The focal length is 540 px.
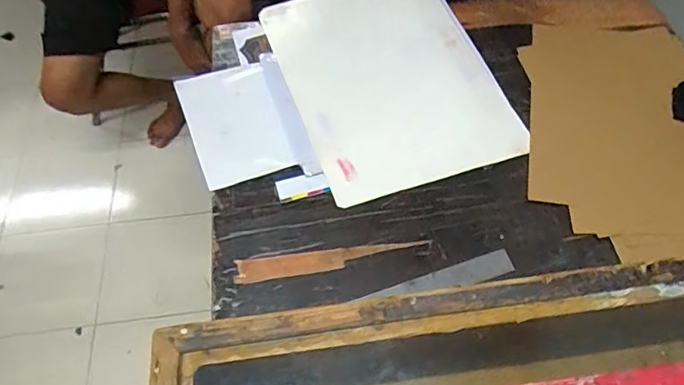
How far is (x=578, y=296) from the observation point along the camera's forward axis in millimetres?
432

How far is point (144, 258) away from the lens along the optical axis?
61.58 inches

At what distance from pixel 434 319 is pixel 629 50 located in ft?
1.907

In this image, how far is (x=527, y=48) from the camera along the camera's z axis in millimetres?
802

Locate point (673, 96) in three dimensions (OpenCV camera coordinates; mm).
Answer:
(458, -133, 721)

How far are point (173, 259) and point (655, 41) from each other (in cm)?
125.6

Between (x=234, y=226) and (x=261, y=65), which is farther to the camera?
(x=261, y=65)

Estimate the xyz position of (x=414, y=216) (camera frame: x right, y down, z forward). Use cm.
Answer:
(9.0, 3.0, 65.9)

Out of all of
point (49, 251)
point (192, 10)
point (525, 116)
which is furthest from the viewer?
point (49, 251)

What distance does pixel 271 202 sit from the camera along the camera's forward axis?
68.3 centimetres

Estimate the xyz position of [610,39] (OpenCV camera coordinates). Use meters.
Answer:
(0.405, -0.231, 0.793)

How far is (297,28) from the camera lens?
84.9cm

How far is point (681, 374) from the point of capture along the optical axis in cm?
33.9

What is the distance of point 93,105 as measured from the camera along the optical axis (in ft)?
5.070

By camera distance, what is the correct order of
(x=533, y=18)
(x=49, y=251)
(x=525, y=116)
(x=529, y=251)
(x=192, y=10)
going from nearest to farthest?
(x=529, y=251) < (x=525, y=116) < (x=533, y=18) < (x=192, y=10) < (x=49, y=251)

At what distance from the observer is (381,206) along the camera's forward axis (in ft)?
2.196

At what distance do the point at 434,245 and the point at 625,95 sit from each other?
1.206ft

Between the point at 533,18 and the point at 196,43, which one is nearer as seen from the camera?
the point at 533,18

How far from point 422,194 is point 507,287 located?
24.9 centimetres

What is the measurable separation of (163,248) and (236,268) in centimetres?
100.1

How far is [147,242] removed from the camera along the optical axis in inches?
62.41

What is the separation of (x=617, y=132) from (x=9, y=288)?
5.128 feet

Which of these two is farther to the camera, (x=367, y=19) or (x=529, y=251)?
(x=367, y=19)
